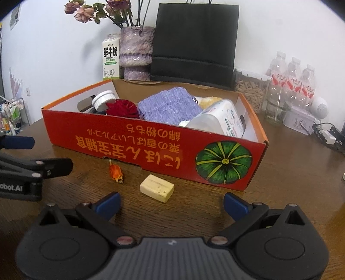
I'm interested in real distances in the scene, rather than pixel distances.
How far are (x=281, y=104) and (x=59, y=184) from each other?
53.6 cm

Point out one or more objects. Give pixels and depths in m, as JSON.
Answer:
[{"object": "dark wood-grain tabletop", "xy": [291, 168], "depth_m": 0.225}, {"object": "small crumpled orange-red wrapper", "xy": [116, 172], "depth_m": 0.178}, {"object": "pale cream rectangular block", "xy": [156, 188], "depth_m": 0.163}]

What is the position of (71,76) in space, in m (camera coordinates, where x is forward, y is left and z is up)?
(0.711, 0.590, 0.457)

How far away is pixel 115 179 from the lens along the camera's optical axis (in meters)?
0.176

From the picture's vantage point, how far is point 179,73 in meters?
0.445

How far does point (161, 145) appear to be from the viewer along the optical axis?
16.9cm

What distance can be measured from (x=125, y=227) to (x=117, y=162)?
9.8 centimetres

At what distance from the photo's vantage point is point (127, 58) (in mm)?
449

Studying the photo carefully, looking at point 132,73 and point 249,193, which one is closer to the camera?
point 249,193

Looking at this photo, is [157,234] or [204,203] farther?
[204,203]

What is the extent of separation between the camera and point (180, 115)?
238mm

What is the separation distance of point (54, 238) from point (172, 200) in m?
0.131

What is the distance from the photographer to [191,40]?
378 mm

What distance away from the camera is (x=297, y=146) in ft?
0.964

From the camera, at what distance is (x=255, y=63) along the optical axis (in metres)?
0.432

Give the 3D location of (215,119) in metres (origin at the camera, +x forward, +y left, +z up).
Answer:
(0.174, -0.048, 0.041)

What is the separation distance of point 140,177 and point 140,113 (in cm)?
10.7

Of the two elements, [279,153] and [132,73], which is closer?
[279,153]
